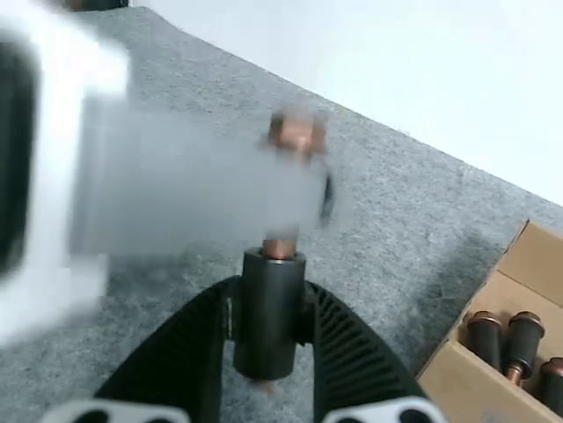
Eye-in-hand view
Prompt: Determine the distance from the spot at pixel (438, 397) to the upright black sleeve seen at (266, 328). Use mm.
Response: I'd say 136 mm.

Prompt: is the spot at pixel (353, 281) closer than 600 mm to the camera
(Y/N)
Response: Y.

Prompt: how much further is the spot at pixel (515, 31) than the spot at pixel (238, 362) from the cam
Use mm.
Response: About 251 mm further away.

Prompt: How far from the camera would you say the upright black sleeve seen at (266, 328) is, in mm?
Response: 115 mm or so.

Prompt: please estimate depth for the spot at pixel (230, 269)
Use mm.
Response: Somewhere near 264 mm.

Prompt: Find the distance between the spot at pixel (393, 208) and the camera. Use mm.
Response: About 353 mm.

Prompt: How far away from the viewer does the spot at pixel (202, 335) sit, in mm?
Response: 95 mm, roughly.

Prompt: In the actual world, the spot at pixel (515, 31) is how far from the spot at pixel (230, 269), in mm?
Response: It's about 341 mm.

